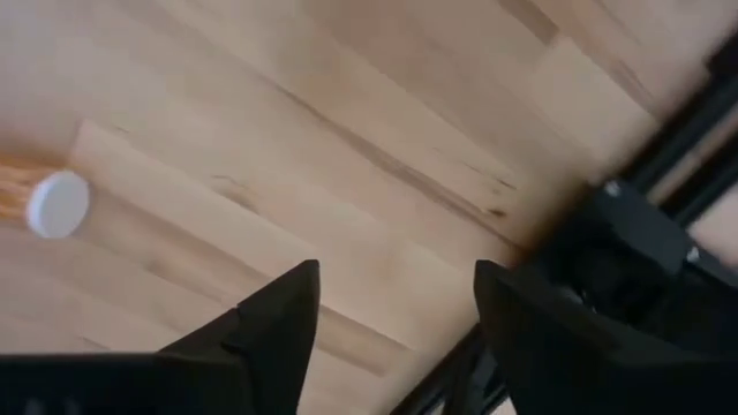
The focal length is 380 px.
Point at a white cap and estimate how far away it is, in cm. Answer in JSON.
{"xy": [58, 206], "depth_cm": 24.5}
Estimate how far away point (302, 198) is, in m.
0.290
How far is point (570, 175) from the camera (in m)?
0.299
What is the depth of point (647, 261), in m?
0.250
